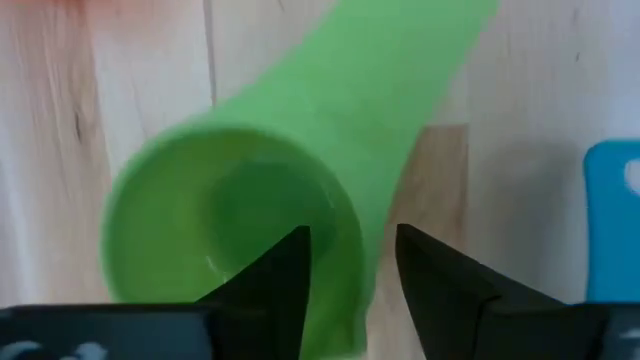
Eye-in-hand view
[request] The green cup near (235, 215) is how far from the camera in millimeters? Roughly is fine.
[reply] Its depth is about 117 mm.
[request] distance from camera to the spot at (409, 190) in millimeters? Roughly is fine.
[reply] Depth: 117 mm.
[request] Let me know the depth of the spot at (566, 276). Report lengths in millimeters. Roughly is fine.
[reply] Roughly 117 mm from the viewpoint.
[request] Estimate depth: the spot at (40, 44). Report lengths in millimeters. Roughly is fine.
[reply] Close to 120 mm.
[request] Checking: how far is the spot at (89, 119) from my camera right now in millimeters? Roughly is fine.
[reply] The camera is 123 mm from the spot at (89, 119).
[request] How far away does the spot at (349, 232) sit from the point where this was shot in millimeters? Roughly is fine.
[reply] The camera is 116 mm from the spot at (349, 232).
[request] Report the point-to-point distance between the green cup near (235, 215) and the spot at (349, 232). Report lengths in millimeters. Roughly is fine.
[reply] About 41 mm.
